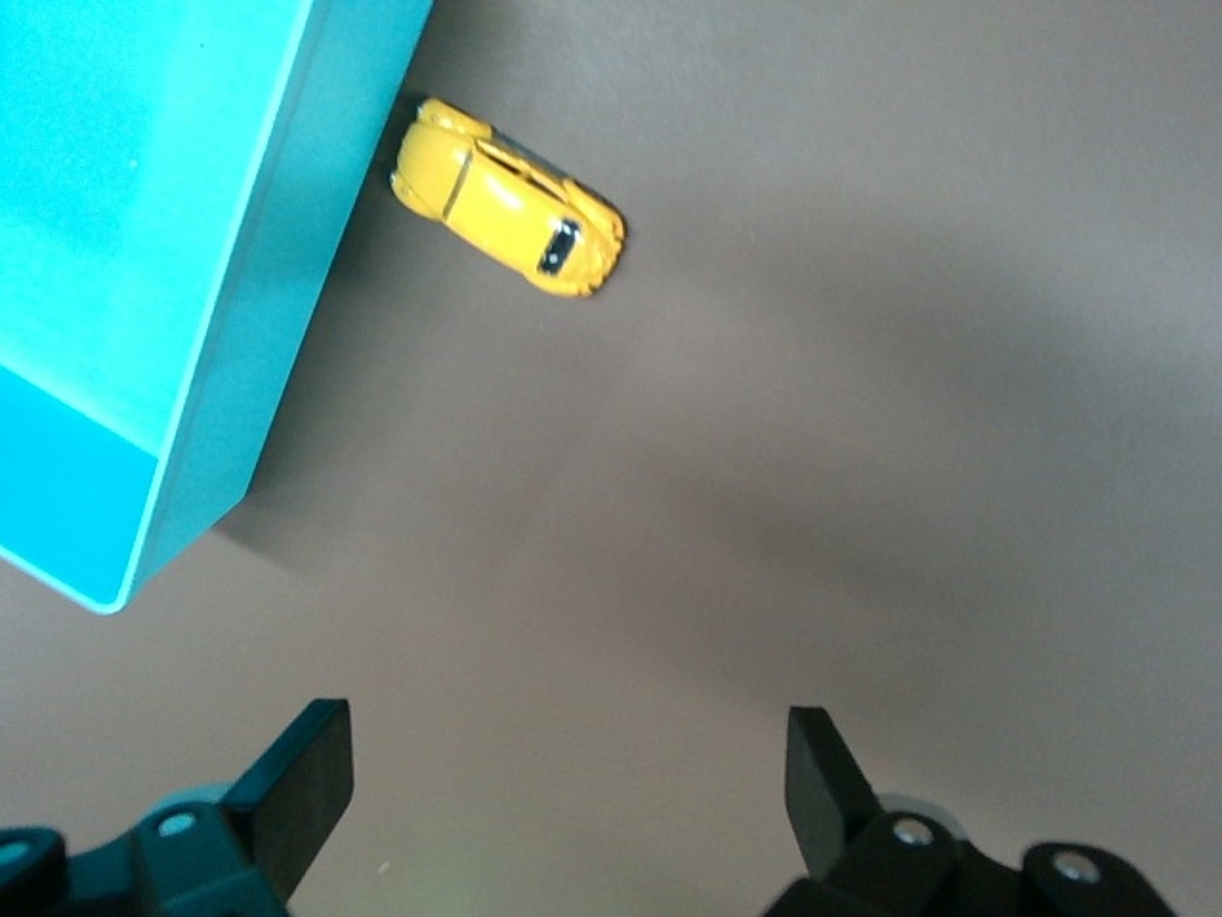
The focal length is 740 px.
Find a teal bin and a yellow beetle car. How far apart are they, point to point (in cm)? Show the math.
Teal bin: at (188, 142), depth ≈ 35.8 cm
Yellow beetle car: at (464, 176), depth ≈ 31.0 cm
Gap in the image plane ≈ 15.0 cm
Depth gap = 35.8 − 31.0 = 4.8 cm
Distance = √(gap in the image plane² + depth gap²) = √(15.0² + 4.8²) = 15.7 cm
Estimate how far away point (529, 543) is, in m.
0.407
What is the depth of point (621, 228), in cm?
33.1
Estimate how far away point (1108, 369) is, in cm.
32.1
